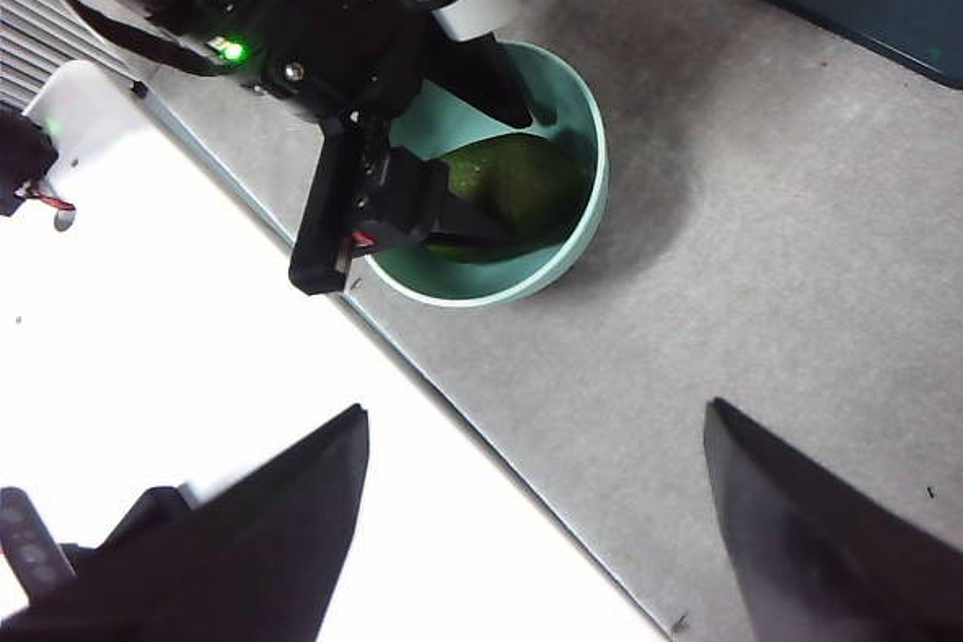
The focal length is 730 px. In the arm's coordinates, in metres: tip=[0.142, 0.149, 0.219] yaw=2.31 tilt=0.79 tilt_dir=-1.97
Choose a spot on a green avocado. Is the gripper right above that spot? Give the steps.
Green avocado: at (518, 178)
Where the gripper would land: (721, 471)
Gap right in the image ≈ -0.065 m
Gap up in the image ≈ 0.115 m
Image right, in the arm's axes = (cos(yaw), sin(yaw)) = (cos(2.31), sin(2.31)) = (-0.674, 0.739)
Image up, in the arm's axes = (-sin(yaw), cos(yaw)) = (-0.739, -0.674)
Move = gap right × image right + gap up × image up = -0.065 × (-0.674, 0.739) + 0.115 × (-0.739, -0.674) = (-0.041, -0.126) m
Target = tip + move = (0.142, 0.149) + (-0.041, -0.126) = (0.101, 0.023) m
Distance to move = √((-0.041)² + (-0.126)²) = 0.133 m
Lined up (within 0.02 m)? 0.133 ≥ 0.02, so no
